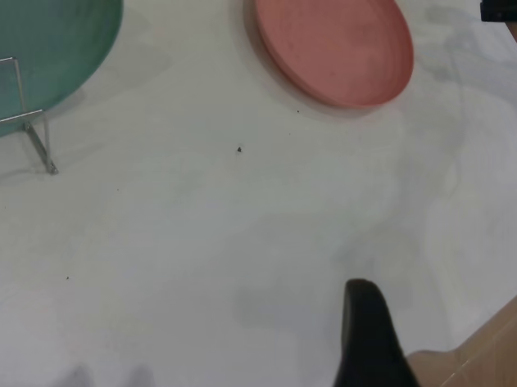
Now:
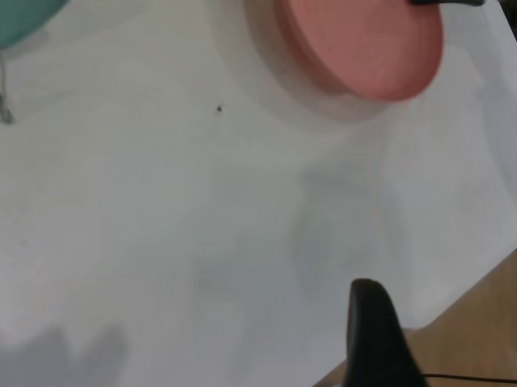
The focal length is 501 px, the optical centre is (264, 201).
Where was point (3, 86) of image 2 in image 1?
[47, 141]
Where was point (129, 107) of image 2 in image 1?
[151, 155]
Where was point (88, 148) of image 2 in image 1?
[118, 191]
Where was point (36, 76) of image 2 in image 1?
[75, 133]
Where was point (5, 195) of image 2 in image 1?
[50, 232]
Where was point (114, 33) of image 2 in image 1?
[138, 94]
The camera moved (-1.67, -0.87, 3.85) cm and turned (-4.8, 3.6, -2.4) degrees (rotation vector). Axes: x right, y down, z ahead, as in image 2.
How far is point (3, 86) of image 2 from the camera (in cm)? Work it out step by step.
Same point in image 1: (47, 141)
Lens distortion: small
With the camera's turn undone = (47, 141) rotated by (4.8, -3.6, 2.4) degrees = (9, 85)
Disparity in x = 9 - 3 = 6 px, too small to triangulate
Estimated depth ≈ 25.1 cm
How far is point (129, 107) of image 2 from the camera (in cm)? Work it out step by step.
Same point in image 1: (151, 155)
Lens distortion: small
With the camera's turn undone = (151, 155) rotated by (4.8, -3.6, 2.4) degrees = (119, 106)
Disparity in x = 119 - 129 = -10 px
Pixels from centre = 119 - 264 = -145 px
Depth = (focal length · move right - pixels from centre · move ahead) / disparity = (501 · (-1.67) - (-145) · 3.85) / (-10) = (-836.67 - (-558.25)) / (-10) = -278.42 / (-10) = 27.8 cm
